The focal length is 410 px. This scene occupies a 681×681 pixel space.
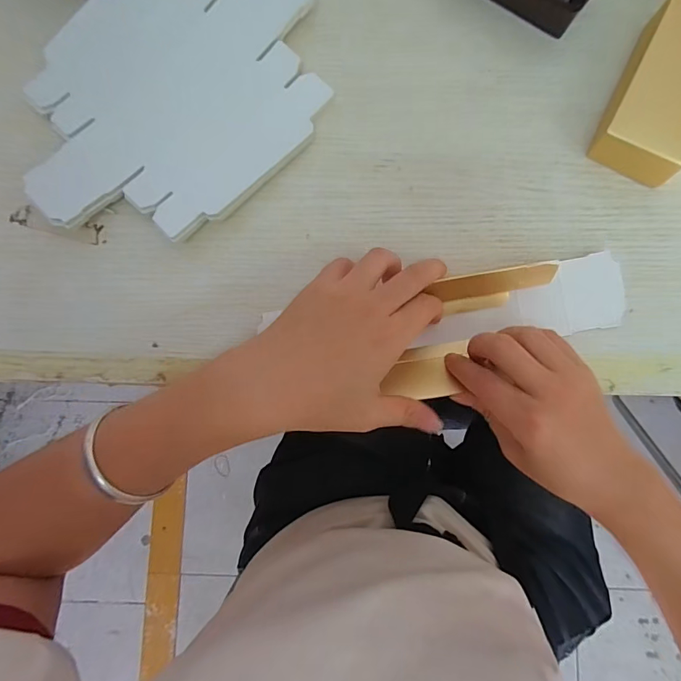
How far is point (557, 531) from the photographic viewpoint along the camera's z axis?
0.450 meters

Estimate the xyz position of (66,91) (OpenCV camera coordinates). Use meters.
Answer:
(-0.199, -0.184, 0.315)

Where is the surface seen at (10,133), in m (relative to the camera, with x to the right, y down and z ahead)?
(-0.251, -0.161, 0.336)

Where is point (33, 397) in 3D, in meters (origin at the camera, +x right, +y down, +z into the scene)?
(-0.740, 0.136, 1.091)

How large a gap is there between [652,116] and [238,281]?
0.977 ft

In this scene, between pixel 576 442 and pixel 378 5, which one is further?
pixel 378 5

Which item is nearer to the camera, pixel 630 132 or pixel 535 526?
pixel 630 132

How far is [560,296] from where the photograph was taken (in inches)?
10.80

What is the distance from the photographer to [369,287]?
24.0cm

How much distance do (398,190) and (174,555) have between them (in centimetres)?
104.9

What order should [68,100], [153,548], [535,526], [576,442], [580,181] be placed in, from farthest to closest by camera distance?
[153,548] → [535,526] → [68,100] → [580,181] → [576,442]

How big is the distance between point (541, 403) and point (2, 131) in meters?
0.432

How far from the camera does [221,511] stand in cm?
102.7

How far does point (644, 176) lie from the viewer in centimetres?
26.4

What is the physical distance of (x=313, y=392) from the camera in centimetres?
22.1

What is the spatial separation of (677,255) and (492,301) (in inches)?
5.31

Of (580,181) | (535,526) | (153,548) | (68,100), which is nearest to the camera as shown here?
(580,181)

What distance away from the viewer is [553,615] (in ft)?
1.304

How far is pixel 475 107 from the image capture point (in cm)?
29.1

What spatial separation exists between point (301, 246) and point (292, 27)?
16.5 centimetres

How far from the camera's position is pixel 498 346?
0.763 feet

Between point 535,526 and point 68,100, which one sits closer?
point 68,100

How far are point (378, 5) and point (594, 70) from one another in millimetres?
169
